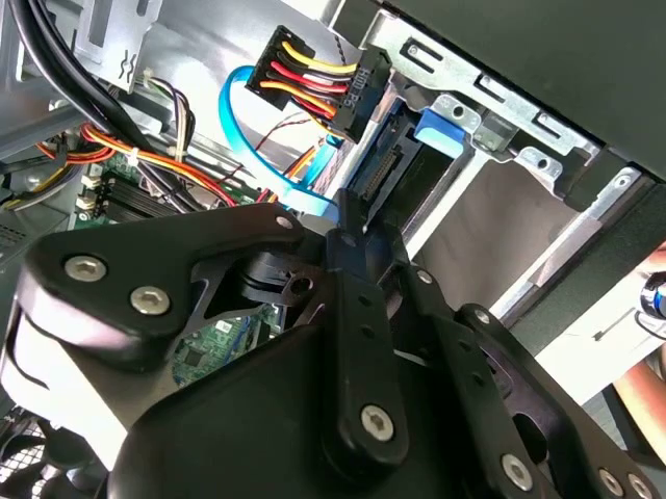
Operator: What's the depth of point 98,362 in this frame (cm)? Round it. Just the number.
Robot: 7
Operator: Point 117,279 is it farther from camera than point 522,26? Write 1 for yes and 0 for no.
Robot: 0
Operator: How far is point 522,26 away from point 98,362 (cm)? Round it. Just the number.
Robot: 12
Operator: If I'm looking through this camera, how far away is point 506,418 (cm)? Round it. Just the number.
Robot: 8
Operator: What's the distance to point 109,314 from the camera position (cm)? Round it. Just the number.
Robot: 6
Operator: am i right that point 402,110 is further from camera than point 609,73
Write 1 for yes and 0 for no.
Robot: 1
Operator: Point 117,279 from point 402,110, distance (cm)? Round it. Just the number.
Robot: 11
